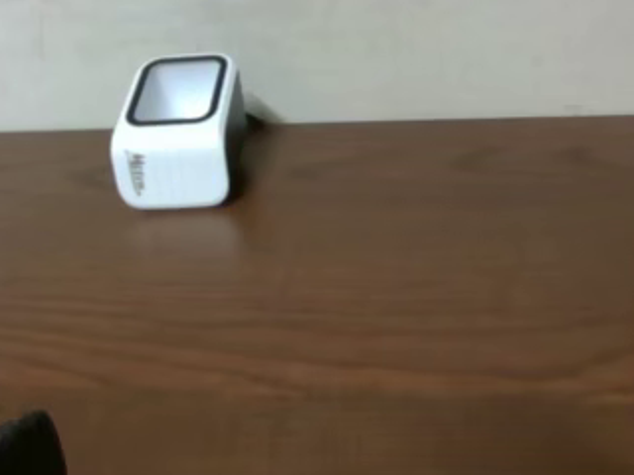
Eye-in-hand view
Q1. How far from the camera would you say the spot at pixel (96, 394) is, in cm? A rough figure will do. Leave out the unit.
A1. 35

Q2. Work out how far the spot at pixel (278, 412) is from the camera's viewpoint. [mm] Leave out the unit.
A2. 321

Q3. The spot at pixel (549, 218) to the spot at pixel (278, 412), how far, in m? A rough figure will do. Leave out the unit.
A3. 0.24

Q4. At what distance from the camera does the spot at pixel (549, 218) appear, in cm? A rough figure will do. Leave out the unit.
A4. 44

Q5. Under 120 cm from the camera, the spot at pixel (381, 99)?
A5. Yes

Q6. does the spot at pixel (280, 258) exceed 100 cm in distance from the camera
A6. No

